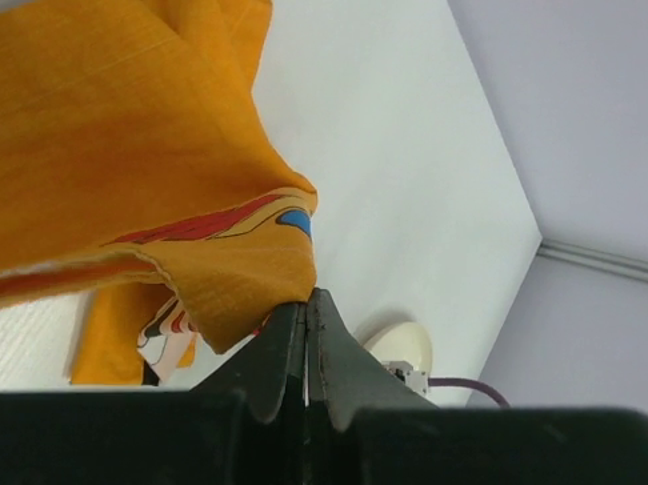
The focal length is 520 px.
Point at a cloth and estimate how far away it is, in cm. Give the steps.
Pixel: (72, 144)
Opposite edges: (9, 11), (147, 323)
Apparent size = √((147 - 9)² + (323 - 11)²) = 341 px
Real size ≈ 23.2 cm
Depth = focal length · real size / apparent size = 520 · 23.2 / 341 = 35.4 cm
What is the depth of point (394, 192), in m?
0.63
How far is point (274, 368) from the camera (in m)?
0.09
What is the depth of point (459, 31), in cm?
65.4
